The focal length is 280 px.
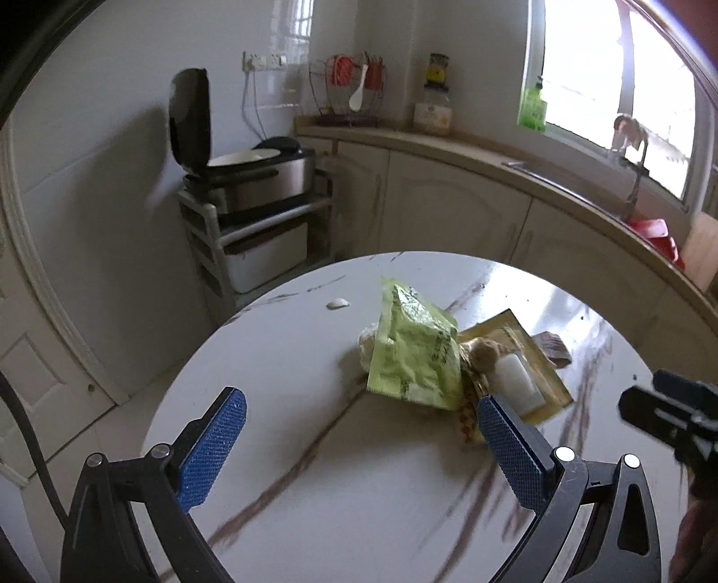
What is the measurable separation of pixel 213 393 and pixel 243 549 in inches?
5.29

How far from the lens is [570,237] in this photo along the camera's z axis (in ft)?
1.823

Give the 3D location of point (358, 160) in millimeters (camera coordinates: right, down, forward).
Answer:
(1, -514, 876)

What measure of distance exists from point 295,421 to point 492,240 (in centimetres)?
71.5

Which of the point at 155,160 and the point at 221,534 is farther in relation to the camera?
the point at 155,160

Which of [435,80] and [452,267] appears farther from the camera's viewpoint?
[435,80]

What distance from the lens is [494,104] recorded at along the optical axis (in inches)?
35.78

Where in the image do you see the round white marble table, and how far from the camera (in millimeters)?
(292, 449), 195 millimeters

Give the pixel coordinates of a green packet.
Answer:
[413, 354]

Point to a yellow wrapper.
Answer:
(534, 359)

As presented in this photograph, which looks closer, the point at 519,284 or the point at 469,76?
the point at 519,284

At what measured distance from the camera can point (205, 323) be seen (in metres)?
1.123

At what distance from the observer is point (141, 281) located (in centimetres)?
80.4

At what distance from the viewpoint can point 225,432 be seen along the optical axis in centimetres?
9.3

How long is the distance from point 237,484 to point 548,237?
77.8cm

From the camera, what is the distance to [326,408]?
225 mm

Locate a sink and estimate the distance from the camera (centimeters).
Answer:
(584,180), 82.6 centimeters

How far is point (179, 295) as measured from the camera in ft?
3.154

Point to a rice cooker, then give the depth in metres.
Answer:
[251,175], 0.667 metres

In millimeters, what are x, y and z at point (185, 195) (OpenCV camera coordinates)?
(-534, -368, 729)

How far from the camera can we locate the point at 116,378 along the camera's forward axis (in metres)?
0.843

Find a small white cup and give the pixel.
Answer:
[516, 379]

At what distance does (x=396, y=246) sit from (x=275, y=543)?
91.3 cm
